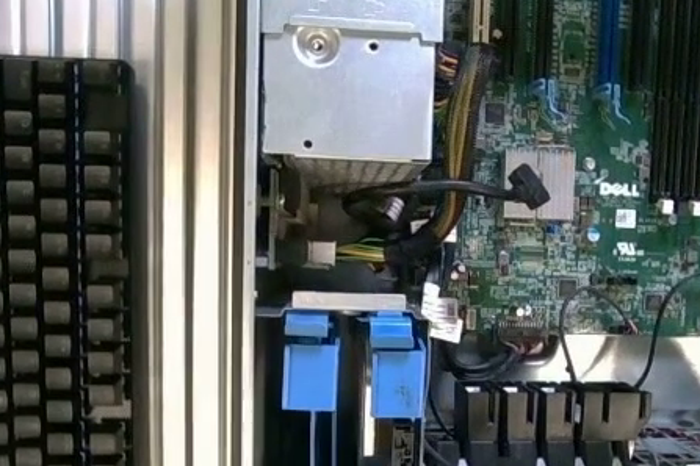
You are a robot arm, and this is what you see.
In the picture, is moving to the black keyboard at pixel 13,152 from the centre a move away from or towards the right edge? away from
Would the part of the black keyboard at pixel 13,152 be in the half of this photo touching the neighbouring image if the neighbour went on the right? no
